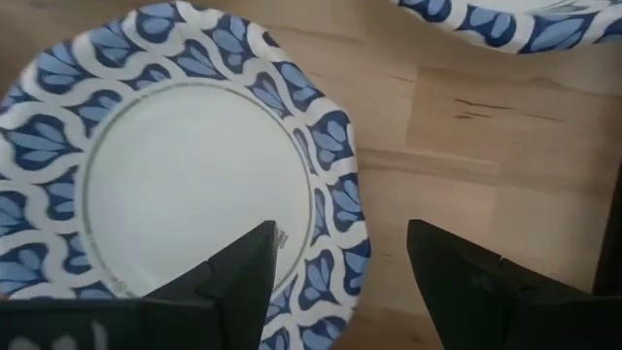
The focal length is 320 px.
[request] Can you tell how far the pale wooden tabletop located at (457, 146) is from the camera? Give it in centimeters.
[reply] roughly 16.5 centimeters
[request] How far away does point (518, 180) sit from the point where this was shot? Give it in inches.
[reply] roughly 6.4 inches
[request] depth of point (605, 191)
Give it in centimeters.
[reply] roughly 15.9 centimeters
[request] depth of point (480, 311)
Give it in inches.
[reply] roughly 2.6 inches
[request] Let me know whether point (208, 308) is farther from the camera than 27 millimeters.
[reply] yep
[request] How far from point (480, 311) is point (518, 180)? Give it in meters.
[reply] roughly 0.122 meters
